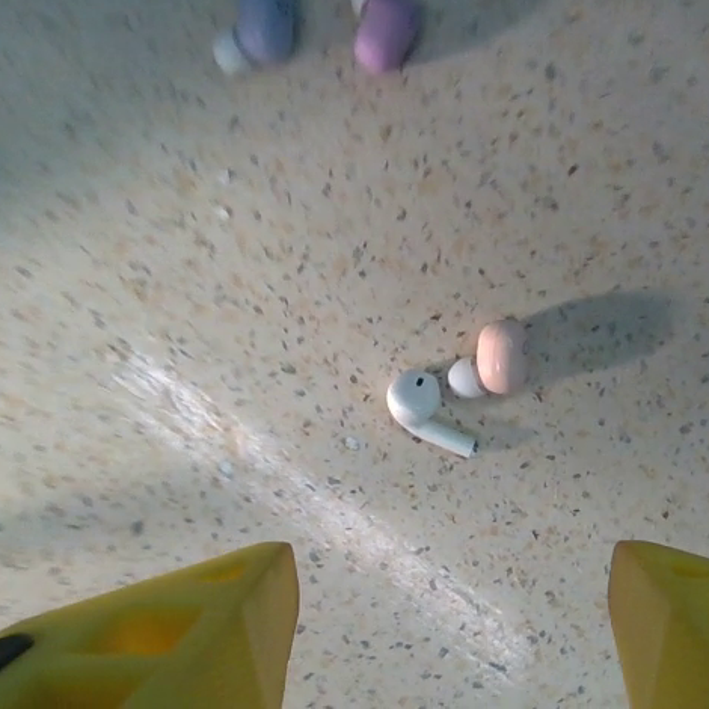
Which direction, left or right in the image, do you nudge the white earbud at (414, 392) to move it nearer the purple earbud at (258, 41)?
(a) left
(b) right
a
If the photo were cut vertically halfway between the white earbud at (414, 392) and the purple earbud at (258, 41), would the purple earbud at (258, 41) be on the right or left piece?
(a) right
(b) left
b
